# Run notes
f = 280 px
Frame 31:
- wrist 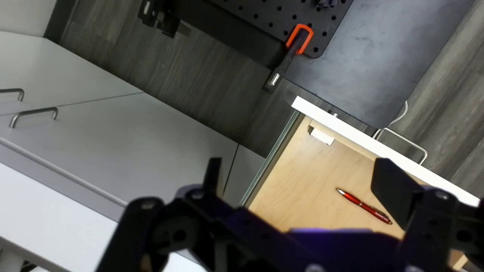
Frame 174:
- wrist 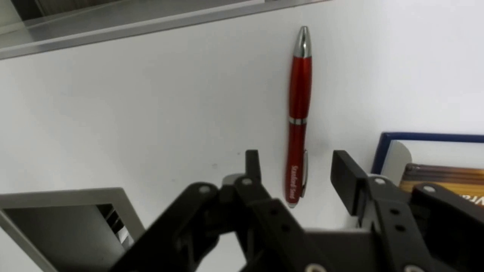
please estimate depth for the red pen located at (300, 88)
0.165 metres
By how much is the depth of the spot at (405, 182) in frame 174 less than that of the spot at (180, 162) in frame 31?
0.562 metres
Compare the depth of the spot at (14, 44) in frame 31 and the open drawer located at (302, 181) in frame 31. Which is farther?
The spot at (14, 44) in frame 31
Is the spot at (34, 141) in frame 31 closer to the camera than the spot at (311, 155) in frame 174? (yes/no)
No
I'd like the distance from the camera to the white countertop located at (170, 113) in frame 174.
0.190 metres
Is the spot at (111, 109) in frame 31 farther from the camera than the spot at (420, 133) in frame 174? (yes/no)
Yes
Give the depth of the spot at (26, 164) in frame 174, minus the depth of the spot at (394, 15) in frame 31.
-0.180 metres
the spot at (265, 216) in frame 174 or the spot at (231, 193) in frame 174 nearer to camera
The spot at (265, 216) in frame 174
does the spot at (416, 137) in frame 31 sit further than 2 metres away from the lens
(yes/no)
No
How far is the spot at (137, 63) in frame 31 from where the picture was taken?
1.257 metres
